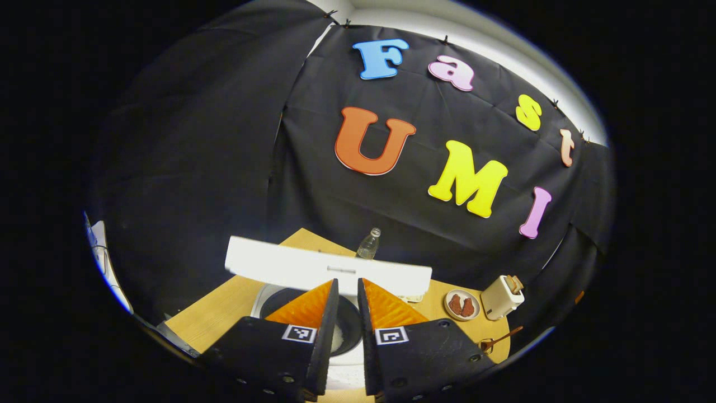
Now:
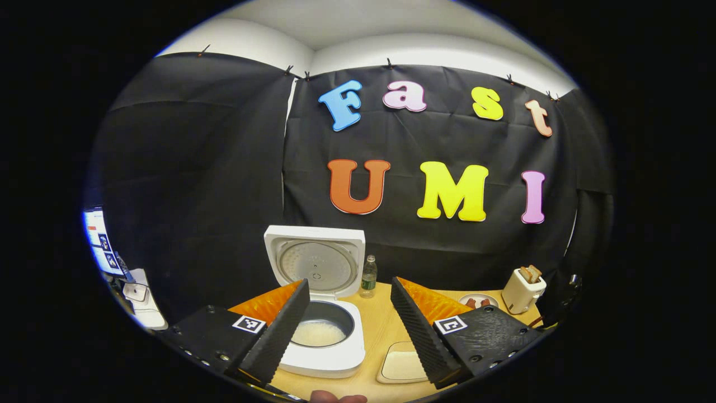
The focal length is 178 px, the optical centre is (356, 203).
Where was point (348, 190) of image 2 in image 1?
[358, 144]
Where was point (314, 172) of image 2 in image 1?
[323, 114]
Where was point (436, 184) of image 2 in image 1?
[456, 166]
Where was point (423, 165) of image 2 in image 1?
[449, 143]
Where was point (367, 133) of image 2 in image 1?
[399, 91]
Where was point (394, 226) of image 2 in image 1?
[399, 197]
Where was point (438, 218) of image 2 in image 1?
[447, 202]
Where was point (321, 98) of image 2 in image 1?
[356, 45]
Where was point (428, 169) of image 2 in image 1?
[453, 148]
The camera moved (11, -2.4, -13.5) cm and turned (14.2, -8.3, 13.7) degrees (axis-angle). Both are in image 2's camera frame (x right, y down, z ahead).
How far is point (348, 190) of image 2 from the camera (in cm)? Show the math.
In image 1: (358, 144)
Lens distortion: too large to triangulate
Depth by eye ≈ 88.6 cm
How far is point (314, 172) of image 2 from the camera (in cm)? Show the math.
In image 1: (323, 114)
Lens distortion: too large to triangulate
Depth by eye ≈ 92.3 cm
